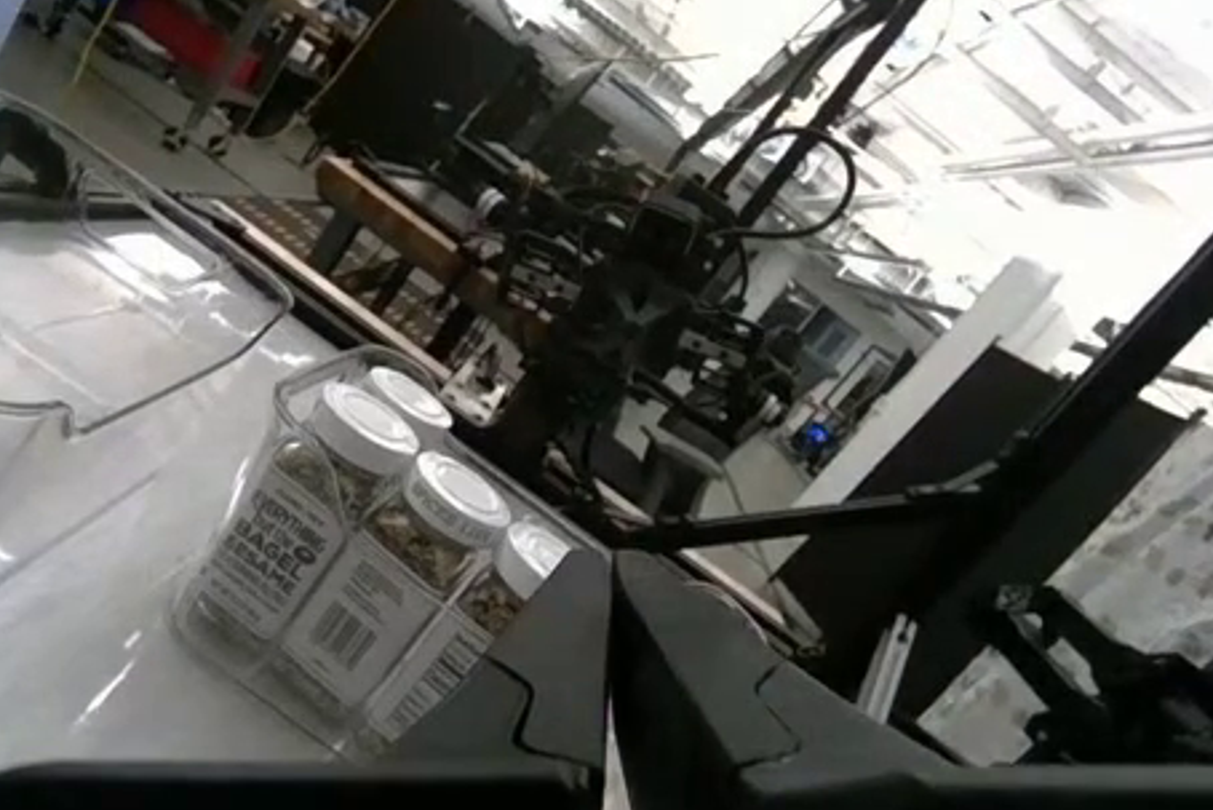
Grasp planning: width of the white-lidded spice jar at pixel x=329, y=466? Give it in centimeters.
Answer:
From the image, the width of the white-lidded spice jar at pixel x=329, y=466 is estimated at 4.6 centimeters.
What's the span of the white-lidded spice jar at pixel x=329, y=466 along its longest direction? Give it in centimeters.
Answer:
From one end to the other, the white-lidded spice jar at pixel x=329, y=466 is roughly 11.3 centimeters.
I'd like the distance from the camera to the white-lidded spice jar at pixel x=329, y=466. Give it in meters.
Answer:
In this image, the depth of the white-lidded spice jar at pixel x=329, y=466 is roughly 0.336 meters.
